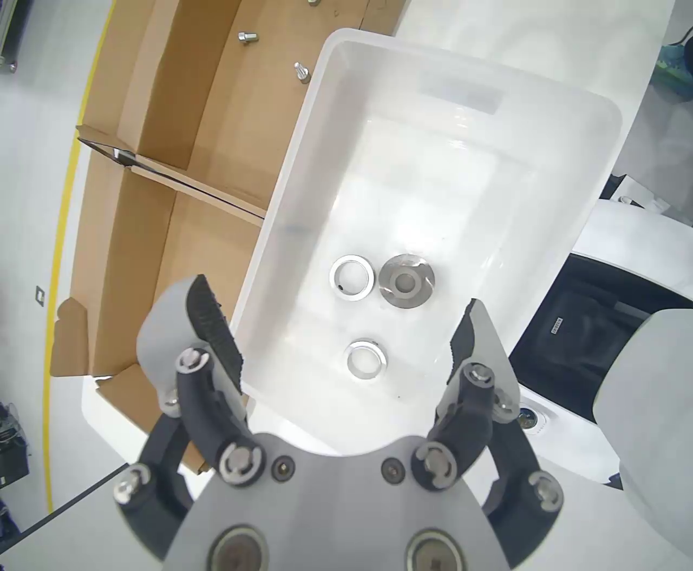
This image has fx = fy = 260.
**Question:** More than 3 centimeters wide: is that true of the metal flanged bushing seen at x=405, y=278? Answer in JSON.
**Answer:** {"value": true}

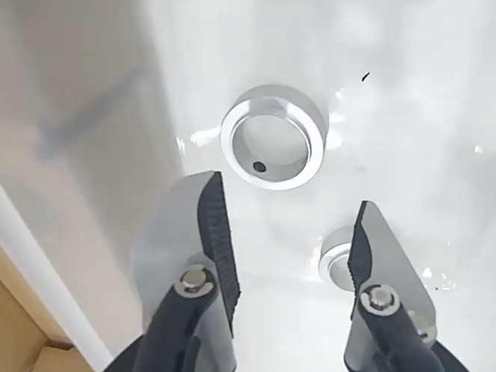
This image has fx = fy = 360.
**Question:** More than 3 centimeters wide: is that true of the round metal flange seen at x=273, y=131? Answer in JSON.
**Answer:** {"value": true}

